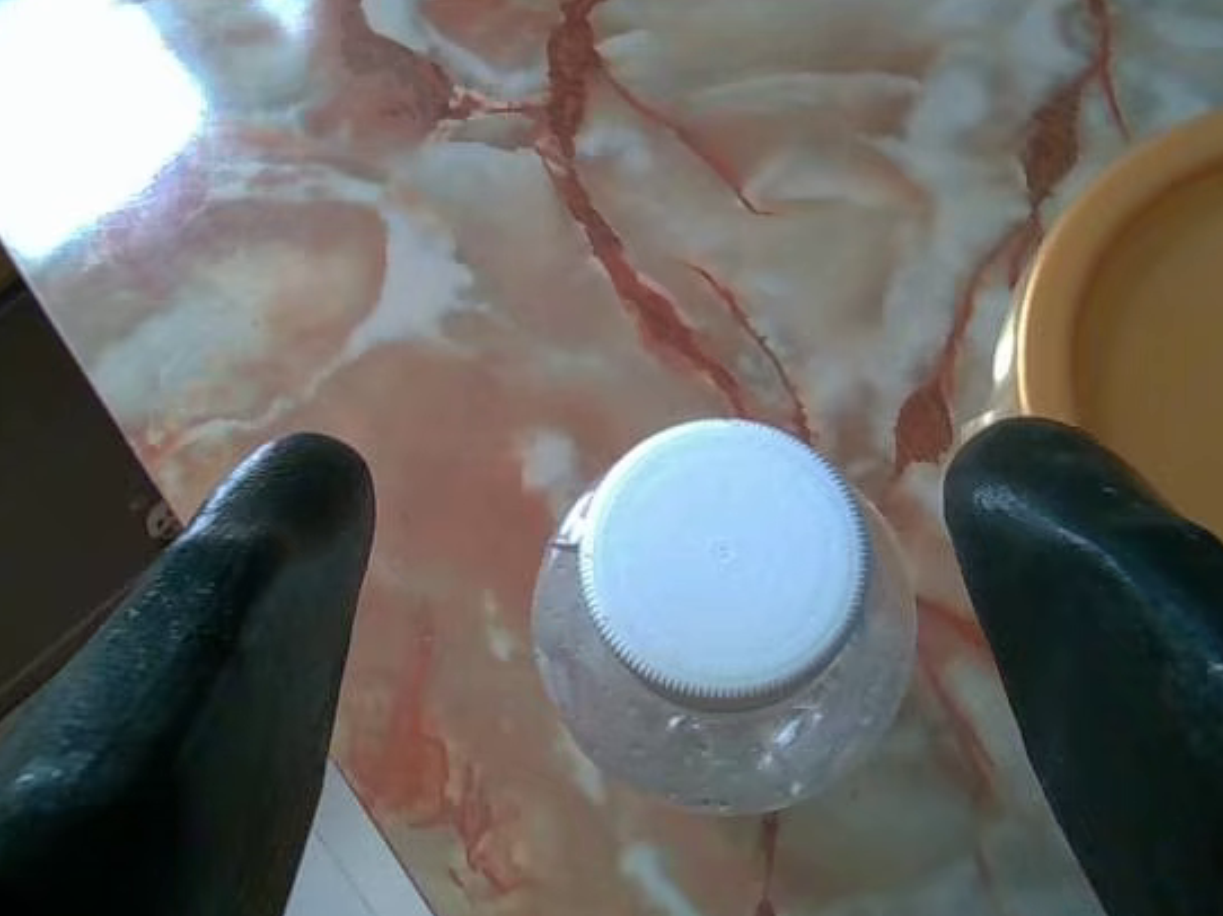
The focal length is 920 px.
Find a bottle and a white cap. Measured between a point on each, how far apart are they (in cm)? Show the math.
Bottle: pixel (725, 601), depth: about 9.0 cm
White cap: pixel (725, 540), depth: about 9.2 cm
Gap across the image: about 0.6 cm
Depth gap = 9.2 - 9.0 = 0.2 cm
Distance = sqrt(gap across the image^2 + depth gap^2) = sqrt(0.6^2 + 0.2^2) = 0.6 cm
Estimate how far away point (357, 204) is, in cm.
28.1
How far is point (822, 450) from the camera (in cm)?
23.7
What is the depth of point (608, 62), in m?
0.286
